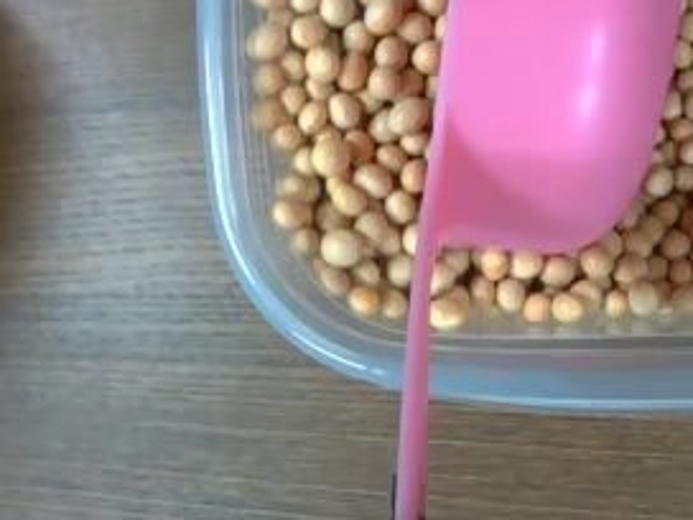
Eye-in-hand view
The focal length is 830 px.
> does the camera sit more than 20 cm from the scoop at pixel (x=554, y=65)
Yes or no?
no
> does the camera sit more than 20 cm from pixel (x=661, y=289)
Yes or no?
no
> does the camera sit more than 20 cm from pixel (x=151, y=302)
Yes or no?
yes
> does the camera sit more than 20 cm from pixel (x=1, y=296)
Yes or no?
yes
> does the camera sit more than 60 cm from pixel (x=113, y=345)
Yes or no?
no
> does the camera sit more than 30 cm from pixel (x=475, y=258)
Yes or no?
no
